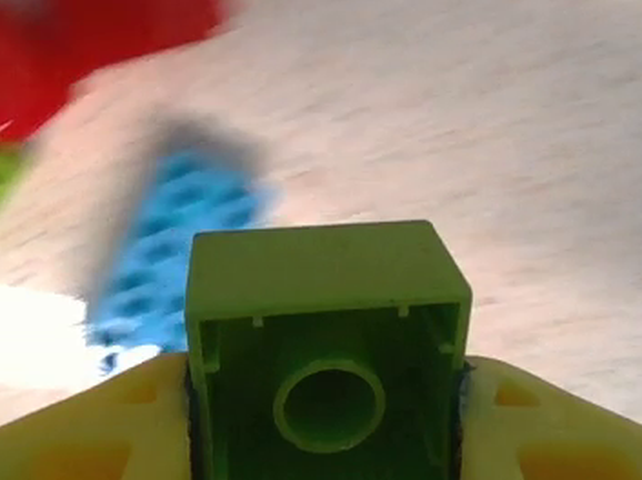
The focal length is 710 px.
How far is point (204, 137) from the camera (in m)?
0.207
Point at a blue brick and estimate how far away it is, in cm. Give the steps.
Position in the image: (197, 195)
Endpoints: (139, 344), (223, 163)
Size in pixels = sqrt((223 - 139)**2 + (344 - 163)**2) = 200 px
True size ~ 5.4 cm
Distance from the camera = focal length * true size / size in pixels = 710 * 5.4 / 200 = 19.2 cm
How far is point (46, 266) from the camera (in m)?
0.199
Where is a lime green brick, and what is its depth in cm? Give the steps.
Position in the image: (326, 331)
Endpoints: (194, 383), (460, 365)
Size in pixels = sqrt((460 - 194)**2 + (383 - 365)**2) = 267 px
True size ~ 3.0 cm
Distance from the camera = focal length * true size / size in pixels = 710 * 3.0 / 267 = 8.0 cm
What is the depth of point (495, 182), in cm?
23.8
